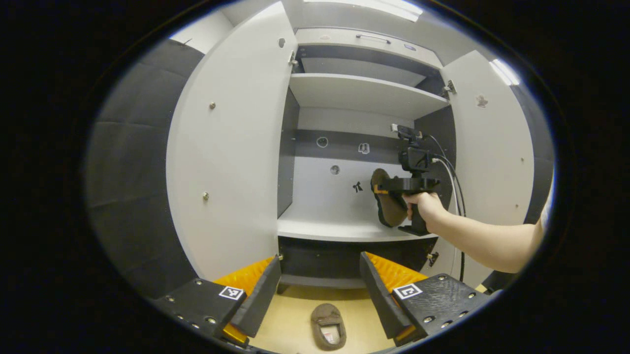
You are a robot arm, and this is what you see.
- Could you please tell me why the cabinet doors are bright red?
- They're actually white or pale grey.
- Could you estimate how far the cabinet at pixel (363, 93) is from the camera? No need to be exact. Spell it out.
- three hundred ninety-two millimetres
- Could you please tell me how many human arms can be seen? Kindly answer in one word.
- One
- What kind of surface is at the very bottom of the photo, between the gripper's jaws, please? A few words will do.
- A pale, tan surface
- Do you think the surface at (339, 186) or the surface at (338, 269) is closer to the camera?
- the surface at (338, 269)
